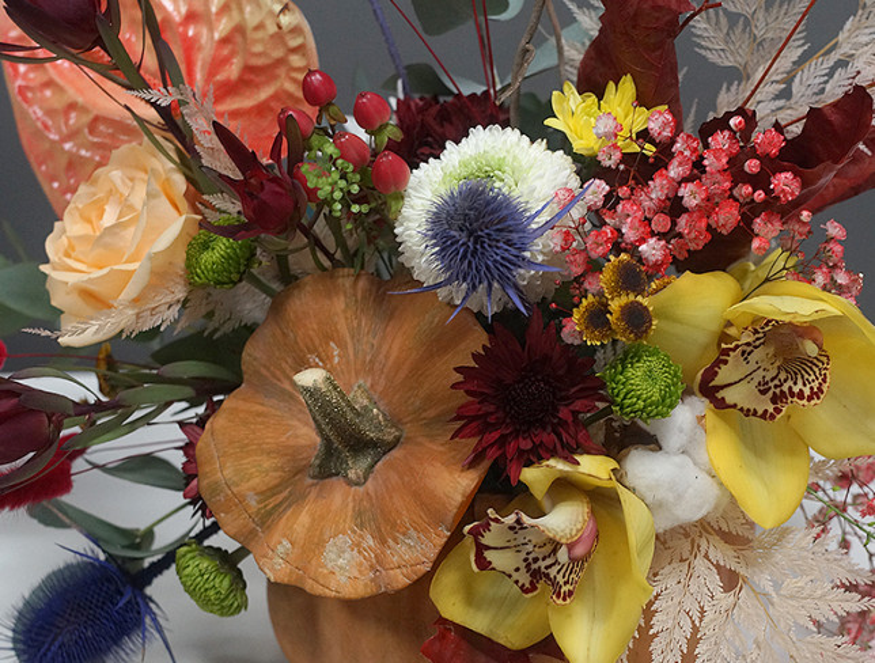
> Give me the depth of the orange pumpkin at pixel (x=295, y=455). (in cm)
54.9
> Tell me the distance from the viewpoint to the spot at (x=40, y=102). (in cm)
63.5
> How far is the dark red chrysanthemum at pixel (x=527, y=400) from me, looking through this camera in cm?
49.6
> What is the depth value of the peach rose in cm?
56.5
> How far is the spot at (x=654, y=22) from me, looking through this camera in cm?
49.6
> what is distance of the spot at (x=319, y=506) to the camera
(in cm)
53.1
